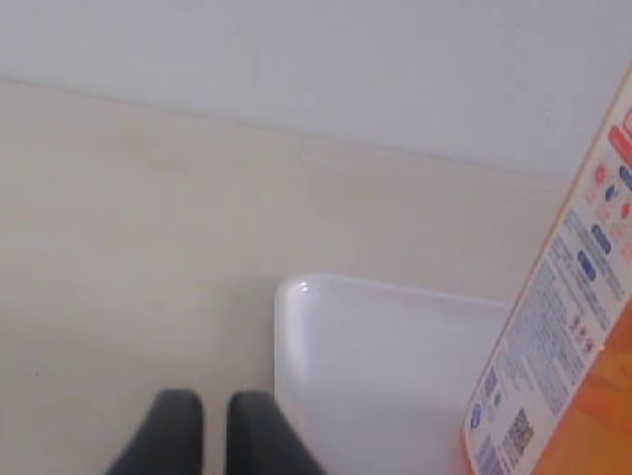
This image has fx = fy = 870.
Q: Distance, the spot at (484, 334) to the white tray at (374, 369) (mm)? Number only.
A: 82
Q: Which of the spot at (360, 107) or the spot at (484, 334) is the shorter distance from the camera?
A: spot at (484, 334)
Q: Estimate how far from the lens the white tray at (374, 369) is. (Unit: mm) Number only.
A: 447
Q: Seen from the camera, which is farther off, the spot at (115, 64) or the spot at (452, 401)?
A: spot at (115, 64)
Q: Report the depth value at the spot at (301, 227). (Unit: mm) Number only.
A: 560
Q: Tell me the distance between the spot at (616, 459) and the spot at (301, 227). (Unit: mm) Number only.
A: 274
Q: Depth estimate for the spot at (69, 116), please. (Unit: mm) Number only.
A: 625
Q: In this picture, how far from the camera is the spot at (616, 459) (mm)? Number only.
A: 327
